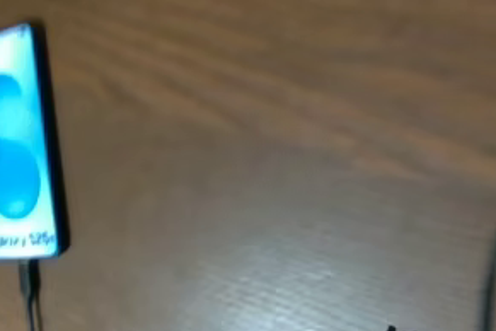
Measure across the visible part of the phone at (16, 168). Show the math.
Real size ≈ 15.7 cm
Opposite edges: (0, 31), (28, 258)
Size in the image = √((28 − 0)² + (258 − 31)²) = 229 px
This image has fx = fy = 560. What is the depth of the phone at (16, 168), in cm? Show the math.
Distance from the camera = focal length × real size ÷ size in the image = 560 × 15.7 ÷ 229 = 38.4 cm
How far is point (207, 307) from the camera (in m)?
0.33
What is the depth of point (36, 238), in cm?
37.7
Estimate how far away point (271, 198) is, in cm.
31.1
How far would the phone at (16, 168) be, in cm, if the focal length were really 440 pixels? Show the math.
Distance from the camera = focal length × real size ÷ size in the image = 440 × 15.7 ÷ 229 = 30.2 cm
